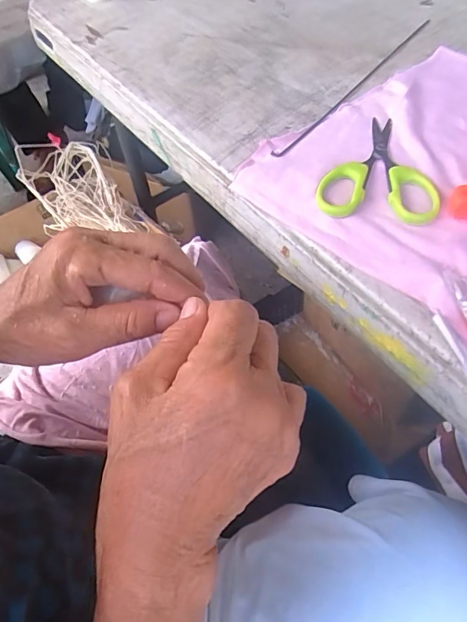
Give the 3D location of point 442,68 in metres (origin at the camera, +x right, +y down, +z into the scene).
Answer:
(0.175, -0.203, 0.362)

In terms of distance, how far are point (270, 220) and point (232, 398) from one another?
177 millimetres

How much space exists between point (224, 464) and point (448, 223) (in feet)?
0.688

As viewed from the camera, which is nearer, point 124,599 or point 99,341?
point 124,599

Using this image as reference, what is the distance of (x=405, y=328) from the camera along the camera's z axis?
25.0 centimetres

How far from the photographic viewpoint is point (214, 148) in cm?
34.8

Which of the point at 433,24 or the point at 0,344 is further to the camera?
the point at 433,24

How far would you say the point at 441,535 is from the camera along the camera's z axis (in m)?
0.290

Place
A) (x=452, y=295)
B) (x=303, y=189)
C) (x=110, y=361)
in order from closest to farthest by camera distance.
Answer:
1. (x=452, y=295)
2. (x=303, y=189)
3. (x=110, y=361)

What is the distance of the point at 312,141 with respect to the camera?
0.333m

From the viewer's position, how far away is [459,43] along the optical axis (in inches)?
15.26

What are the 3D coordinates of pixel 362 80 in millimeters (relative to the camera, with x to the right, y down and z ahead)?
(113, -201, 378)

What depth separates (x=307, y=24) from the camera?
1.479 feet

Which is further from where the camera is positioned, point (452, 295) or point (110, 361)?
point (110, 361)

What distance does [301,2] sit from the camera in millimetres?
501

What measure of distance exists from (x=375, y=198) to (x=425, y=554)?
0.780ft

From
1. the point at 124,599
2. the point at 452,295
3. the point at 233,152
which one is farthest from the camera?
the point at 233,152

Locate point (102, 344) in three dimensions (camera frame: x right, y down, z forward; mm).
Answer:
(-67, 17, 219)

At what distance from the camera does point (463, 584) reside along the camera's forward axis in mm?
272

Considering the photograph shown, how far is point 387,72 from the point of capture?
15.04 inches

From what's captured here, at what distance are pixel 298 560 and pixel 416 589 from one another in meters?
0.081

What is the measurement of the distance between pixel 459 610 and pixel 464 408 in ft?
0.437

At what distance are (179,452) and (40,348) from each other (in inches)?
3.84
